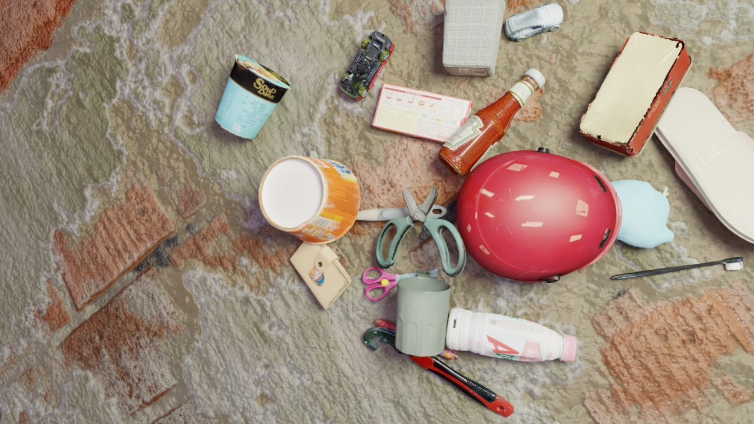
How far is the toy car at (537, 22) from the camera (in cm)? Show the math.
Endpoints: (505, 31), (563, 13)
Actual size ≈ 9.7 cm
Size in pixels = √((563 - 505)² + (31 - 13)²) = 61 px
Focal length ≈ 540 px
Distance from the camera = focal length × actual size / size in pixels = 540 × 9.7 / 61 = 85.9 cm
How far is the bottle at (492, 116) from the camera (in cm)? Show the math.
Endpoints: (538, 71), (447, 168)
Actual size ≈ 21.1 cm
Size in pixels = √((538 - 447)² + (168 - 71)²) = 133 px
Distance from the camera = focal length × actual size / size in pixels = 540 × 21.1 / 133 = 85.7 cm
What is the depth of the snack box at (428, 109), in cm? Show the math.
Endpoints: (376, 103), (464, 122)
Actual size ≈ 15.2 cm
Size in pixels = √((464 - 376)² + (122 - 103)²) = 90 px
Distance from the camera = focal length × actual size / size in pixels = 540 × 15.2 / 90 = 91.2 cm
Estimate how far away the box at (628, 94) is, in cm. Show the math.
Endpoints: (666, 37), (604, 148)
Actual size ≈ 18.6 cm
Size in pixels = √((666 - 604)² + (148 - 37)²) = 127 px
Distance from the camera = focal length × actual size / size in pixels = 540 × 18.6 / 127 = 79.1 cm
